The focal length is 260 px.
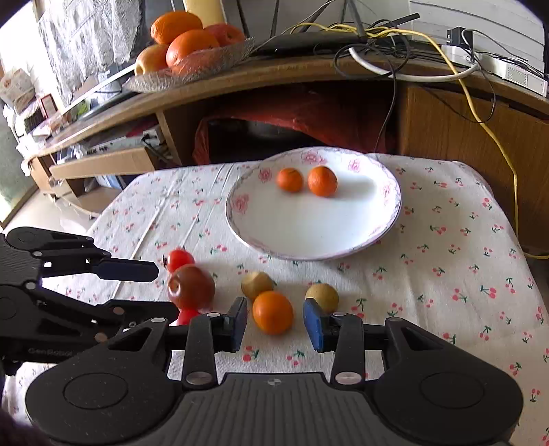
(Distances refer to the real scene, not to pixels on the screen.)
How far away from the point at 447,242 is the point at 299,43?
379 millimetres

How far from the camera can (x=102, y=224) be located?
333 millimetres

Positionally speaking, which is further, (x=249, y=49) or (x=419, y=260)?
(x=249, y=49)

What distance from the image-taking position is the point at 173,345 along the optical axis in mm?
81

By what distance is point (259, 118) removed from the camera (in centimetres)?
39.2

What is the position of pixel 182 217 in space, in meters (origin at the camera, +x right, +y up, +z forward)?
(-0.121, 0.031, 0.311)

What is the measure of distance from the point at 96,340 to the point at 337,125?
16.92 inches

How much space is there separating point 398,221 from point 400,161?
0.108m

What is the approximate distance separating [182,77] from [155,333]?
0.372 metres

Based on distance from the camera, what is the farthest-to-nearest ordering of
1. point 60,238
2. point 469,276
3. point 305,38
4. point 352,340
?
point 305,38 → point 469,276 → point 60,238 → point 352,340

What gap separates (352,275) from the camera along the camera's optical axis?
0.708 feet

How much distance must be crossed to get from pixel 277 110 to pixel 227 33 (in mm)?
166

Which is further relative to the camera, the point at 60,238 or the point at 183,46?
the point at 183,46

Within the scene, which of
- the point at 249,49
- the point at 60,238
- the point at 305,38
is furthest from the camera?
the point at 305,38

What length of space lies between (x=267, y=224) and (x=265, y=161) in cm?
9.2

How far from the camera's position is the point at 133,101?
16.28 inches

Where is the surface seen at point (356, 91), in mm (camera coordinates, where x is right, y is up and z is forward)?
(163, 306, 438)

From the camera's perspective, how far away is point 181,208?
322 mm

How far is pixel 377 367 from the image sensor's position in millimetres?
155

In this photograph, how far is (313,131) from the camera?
368 mm

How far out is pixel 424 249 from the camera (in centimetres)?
21.6

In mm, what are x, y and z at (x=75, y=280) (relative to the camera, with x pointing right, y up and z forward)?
(-269, -52, 260)
